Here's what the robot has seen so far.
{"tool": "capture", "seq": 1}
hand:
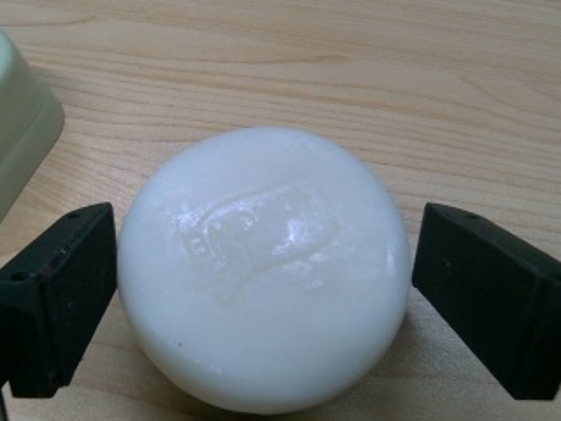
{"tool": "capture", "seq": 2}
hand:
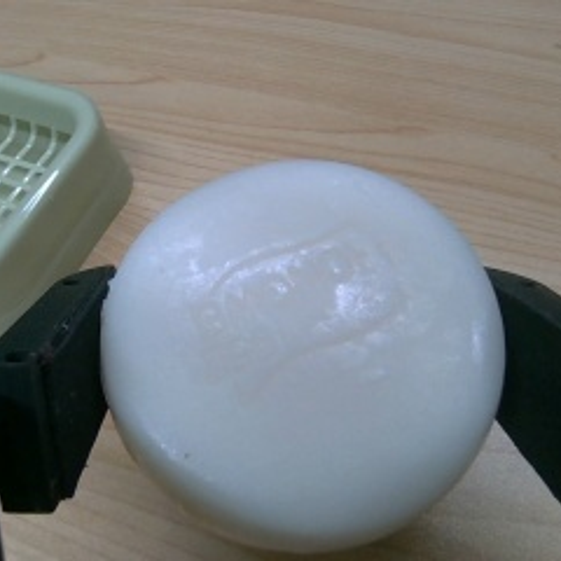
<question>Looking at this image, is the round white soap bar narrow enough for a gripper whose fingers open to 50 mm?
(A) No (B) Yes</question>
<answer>A</answer>
